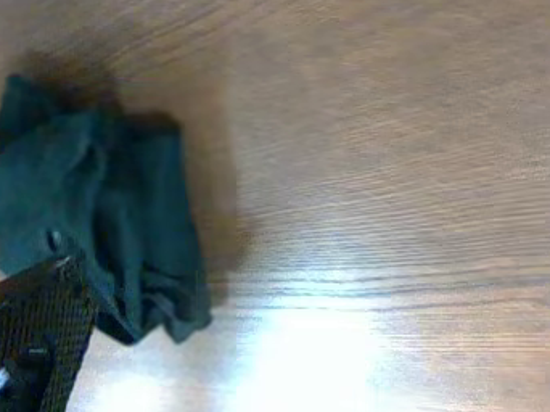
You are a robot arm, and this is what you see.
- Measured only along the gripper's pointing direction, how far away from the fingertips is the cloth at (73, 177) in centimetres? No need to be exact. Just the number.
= 18
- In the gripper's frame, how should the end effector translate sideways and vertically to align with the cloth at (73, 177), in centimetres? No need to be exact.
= 14 to the left, 6 down
